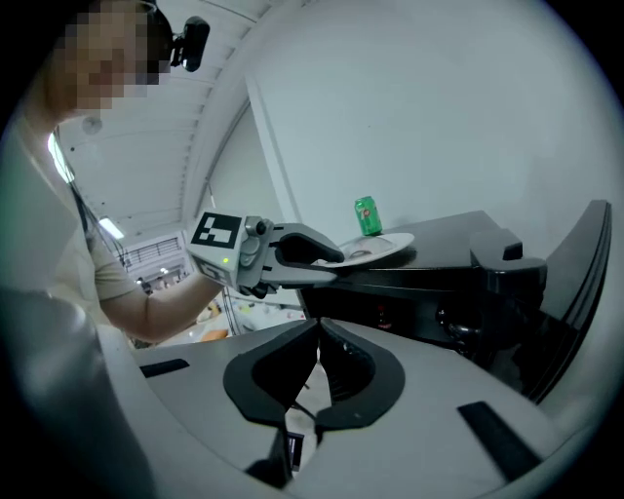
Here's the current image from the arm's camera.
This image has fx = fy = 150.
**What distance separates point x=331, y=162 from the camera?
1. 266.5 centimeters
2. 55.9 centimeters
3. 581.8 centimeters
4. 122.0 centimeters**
2.

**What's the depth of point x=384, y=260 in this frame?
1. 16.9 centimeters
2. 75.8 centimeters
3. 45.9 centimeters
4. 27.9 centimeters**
1.

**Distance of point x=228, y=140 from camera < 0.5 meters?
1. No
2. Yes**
1.

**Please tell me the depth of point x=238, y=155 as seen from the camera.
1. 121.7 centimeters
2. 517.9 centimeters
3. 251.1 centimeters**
1.

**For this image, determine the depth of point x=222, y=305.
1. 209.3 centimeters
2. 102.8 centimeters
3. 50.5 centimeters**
1.

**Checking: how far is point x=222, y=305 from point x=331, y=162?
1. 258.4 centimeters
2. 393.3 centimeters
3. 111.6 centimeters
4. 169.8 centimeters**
1.

